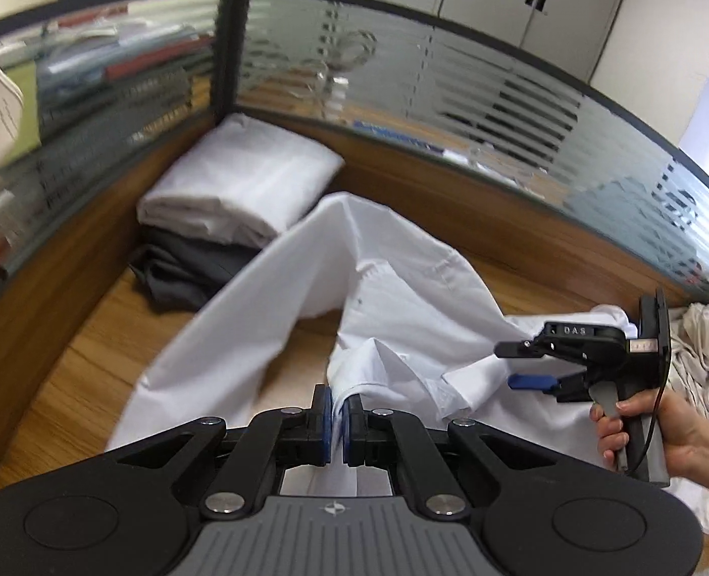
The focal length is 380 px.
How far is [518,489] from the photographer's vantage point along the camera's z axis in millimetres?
60

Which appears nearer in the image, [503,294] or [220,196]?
[220,196]

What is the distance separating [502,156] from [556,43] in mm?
1653

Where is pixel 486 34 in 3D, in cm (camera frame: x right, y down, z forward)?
(18.3, -34.8, 41.8)

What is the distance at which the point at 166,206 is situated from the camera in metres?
0.405

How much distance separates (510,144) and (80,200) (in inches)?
22.19

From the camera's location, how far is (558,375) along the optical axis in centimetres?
36.5

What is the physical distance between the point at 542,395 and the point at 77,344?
52.7cm

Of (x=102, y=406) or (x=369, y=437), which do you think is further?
(x=102, y=406)

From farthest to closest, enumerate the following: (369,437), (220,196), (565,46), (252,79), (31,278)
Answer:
(565,46) > (252,79) > (220,196) > (31,278) > (369,437)

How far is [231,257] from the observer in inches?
16.55

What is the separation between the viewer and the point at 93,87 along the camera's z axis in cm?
27.8

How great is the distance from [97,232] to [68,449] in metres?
0.235

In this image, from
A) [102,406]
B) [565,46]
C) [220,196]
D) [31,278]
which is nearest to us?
[31,278]

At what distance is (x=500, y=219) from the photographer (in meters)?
0.583

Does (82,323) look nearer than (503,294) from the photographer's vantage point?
Yes

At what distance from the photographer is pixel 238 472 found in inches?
2.66

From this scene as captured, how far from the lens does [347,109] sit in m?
0.532

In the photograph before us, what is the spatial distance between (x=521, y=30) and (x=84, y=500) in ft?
7.109

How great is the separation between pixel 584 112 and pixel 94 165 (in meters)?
0.637

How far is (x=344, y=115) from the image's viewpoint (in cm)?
54.0

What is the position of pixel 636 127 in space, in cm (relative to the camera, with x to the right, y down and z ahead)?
(43.2, -24.9, 42.8)

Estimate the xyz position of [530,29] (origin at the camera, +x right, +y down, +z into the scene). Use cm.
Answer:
(90.4, -131.6, 146.6)
